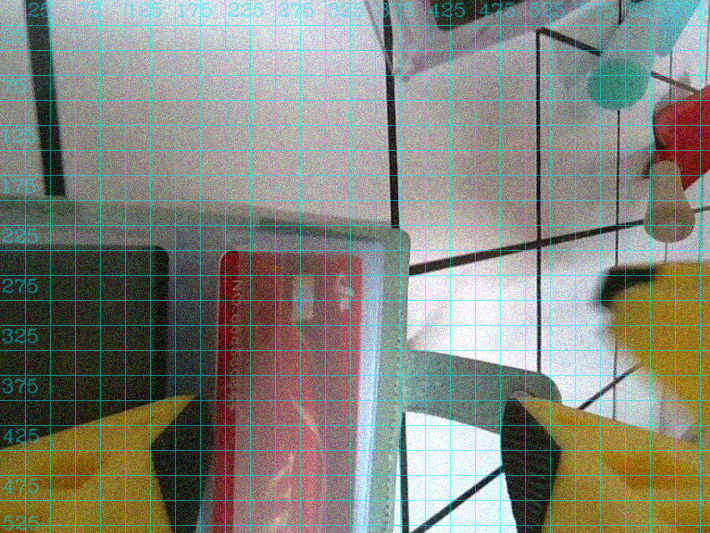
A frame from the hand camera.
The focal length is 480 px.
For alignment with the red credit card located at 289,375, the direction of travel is left.
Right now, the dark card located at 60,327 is six centimetres from the gripper tips.
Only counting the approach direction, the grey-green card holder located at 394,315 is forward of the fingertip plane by six centimetres.
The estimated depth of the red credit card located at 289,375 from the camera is twelve centimetres.
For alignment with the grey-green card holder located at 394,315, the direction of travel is right.
